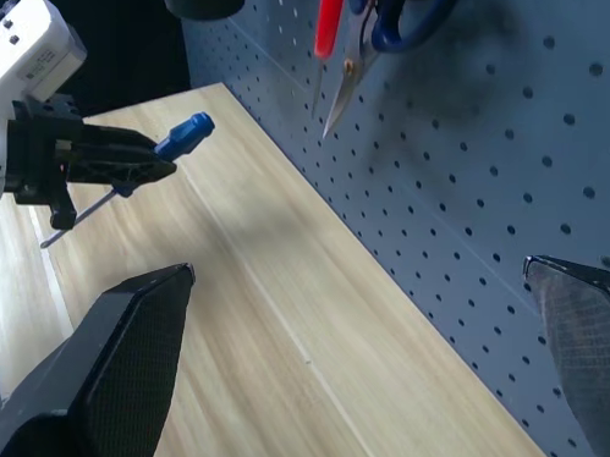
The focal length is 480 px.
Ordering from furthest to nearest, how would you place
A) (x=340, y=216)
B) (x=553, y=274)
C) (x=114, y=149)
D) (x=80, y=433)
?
(x=340, y=216)
(x=114, y=149)
(x=553, y=274)
(x=80, y=433)

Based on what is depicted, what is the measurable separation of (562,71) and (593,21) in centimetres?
2.3

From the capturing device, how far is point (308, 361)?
341 mm

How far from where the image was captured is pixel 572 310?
0.283 feet

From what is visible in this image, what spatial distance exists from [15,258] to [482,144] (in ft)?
1.184

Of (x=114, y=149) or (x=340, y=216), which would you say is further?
(x=340, y=216)

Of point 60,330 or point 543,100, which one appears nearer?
point 543,100

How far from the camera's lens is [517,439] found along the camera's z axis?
0.310m

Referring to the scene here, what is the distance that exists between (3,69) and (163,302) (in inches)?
9.03

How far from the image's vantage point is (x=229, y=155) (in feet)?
1.624

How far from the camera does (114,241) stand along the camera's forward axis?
40.6 cm

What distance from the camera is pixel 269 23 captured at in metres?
0.420

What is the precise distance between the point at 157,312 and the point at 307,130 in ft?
1.202

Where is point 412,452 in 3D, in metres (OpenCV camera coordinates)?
(0.068, 0.142, 0.301)

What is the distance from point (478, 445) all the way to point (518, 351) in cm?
6.9

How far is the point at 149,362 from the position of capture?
0.267 feet

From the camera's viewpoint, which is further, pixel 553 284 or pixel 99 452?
pixel 553 284

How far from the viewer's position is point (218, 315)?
36.1cm

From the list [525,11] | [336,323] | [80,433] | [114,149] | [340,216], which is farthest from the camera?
[340,216]

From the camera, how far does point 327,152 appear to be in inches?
16.37

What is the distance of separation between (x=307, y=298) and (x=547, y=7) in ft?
0.827

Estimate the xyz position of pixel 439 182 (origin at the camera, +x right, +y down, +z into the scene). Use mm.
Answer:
(84, -29, 299)

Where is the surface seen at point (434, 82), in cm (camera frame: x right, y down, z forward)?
(7.3, -8.2, 27.0)
